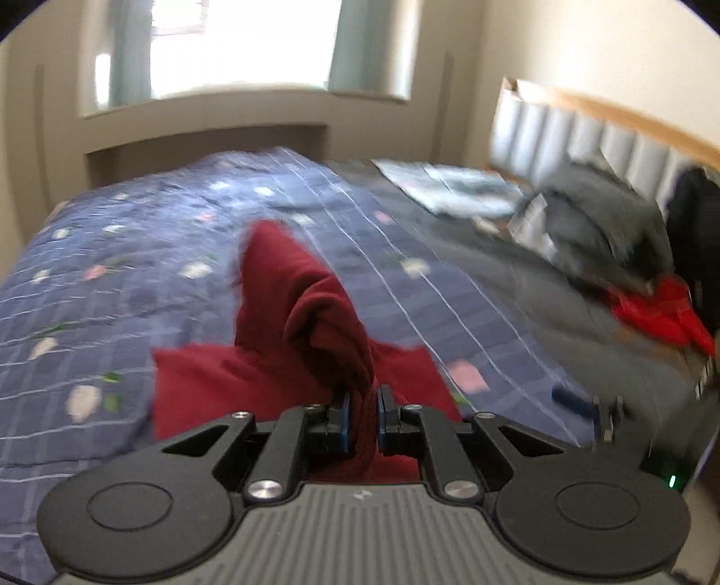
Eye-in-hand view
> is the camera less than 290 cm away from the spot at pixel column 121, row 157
Yes.
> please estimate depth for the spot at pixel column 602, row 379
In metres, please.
About 0.392 m.
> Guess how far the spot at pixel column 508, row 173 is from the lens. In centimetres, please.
About 153.3 cm.
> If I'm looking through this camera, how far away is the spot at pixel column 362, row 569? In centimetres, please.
About 4.0 cm.
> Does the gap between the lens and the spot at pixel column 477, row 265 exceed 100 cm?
No.
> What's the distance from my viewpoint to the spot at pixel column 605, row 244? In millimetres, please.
About 549 mm.
